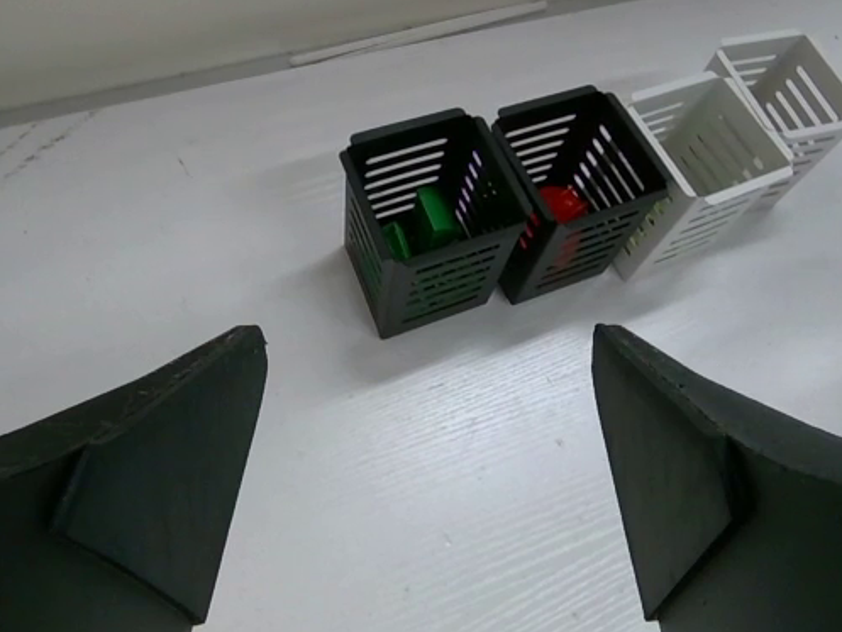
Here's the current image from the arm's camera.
Input: Give me the side offset to the white slotted basket at [781, 72], measured from the fingertips.
Output: 24.9 centimeters right
Input: Still short of the white slotted basket at [781, 72] after the jaws advance 46 centimeters straight ahead? True or false?
Output: False
